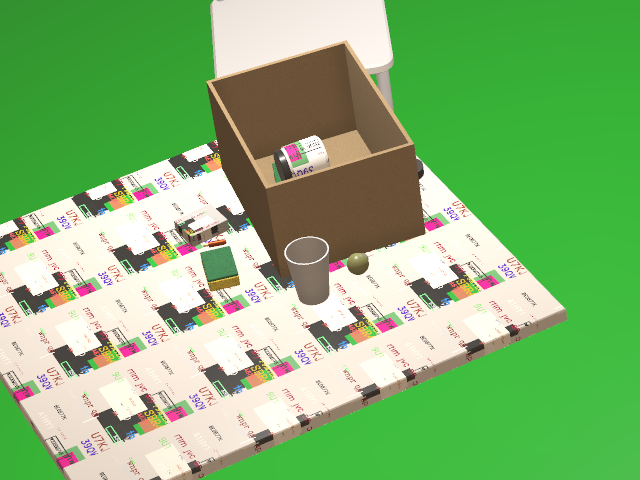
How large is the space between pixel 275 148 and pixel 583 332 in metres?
1.183

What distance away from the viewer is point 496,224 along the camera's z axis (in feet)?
22.142

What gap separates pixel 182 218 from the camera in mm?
5368

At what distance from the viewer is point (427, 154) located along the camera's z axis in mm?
7017

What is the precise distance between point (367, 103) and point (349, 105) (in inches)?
5.53

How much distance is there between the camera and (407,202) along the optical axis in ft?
17.111

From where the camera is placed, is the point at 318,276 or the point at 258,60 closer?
the point at 318,276

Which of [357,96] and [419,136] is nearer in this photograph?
[357,96]

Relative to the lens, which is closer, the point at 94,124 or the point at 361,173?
the point at 361,173

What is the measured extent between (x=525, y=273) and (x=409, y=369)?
337 millimetres

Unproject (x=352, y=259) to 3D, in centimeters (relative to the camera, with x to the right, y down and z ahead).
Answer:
(6.3, 3.8, 517.7)

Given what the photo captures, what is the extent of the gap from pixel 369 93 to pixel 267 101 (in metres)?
0.233

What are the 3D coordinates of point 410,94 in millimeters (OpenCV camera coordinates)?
(243, -391, 7240)

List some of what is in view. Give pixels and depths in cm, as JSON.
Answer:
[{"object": "ball", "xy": [357, 263], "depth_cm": 517.2}, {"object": "sponge", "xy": [220, 268], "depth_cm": 522.1}]

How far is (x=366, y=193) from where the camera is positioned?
5.171 meters

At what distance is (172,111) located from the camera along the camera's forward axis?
7316 mm

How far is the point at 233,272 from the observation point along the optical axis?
17.080 feet

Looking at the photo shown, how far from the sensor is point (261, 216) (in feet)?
17.161
